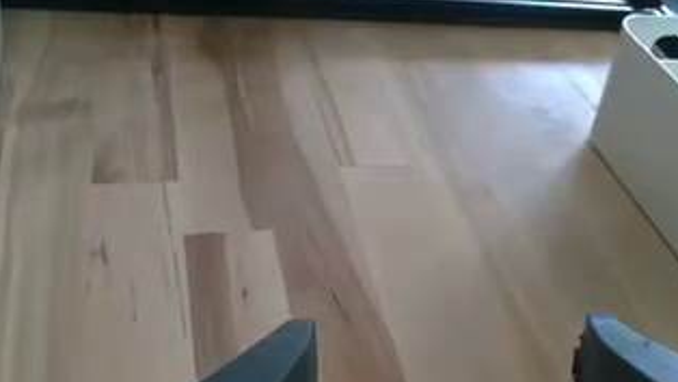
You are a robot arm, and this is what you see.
Which has the lower depth value, the spot at pixel x=601, y=113 or the spot at pixel x=193, y=322?
A: the spot at pixel x=193, y=322 B: the spot at pixel x=601, y=113
Answer: A
Give me the range from the camera to the spot at pixel x=428, y=357.
A: 312 millimetres B: 157 millimetres
Answer: A
What's farther from the viewpoint: the spot at pixel x=556, y=55 or the spot at pixel x=24, y=311?
A: the spot at pixel x=24, y=311 B: the spot at pixel x=556, y=55
Answer: B
What's the depth of the spot at pixel x=648, y=247 in this frame?
A: 154 millimetres B: 391 millimetres C: 245 millimetres
Answer: B
The spot at pixel x=642, y=251 — depth?
A: 261 millimetres B: 387 millimetres
Answer: B
Q: distance between the spot at pixel x=24, y=311 and the spot at pixel x=648, y=247?
A: 325 millimetres B: 224 millimetres
Answer: A
